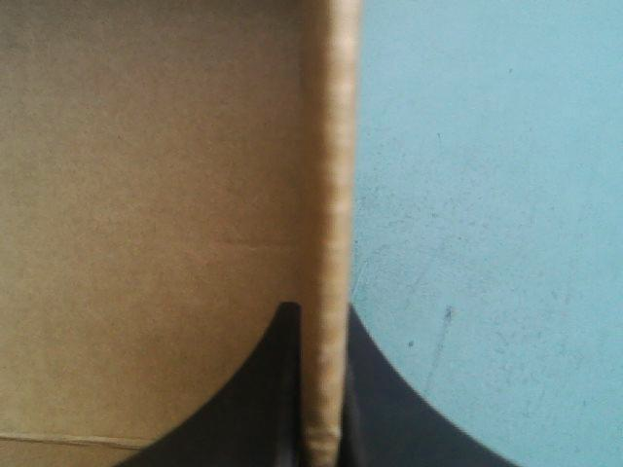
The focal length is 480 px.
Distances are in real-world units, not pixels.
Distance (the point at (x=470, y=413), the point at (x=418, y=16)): 33.1 cm.
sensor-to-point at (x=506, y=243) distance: 37.9 cm.
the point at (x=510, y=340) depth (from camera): 36.1 cm.
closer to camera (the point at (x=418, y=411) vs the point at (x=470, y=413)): The point at (x=418, y=411).
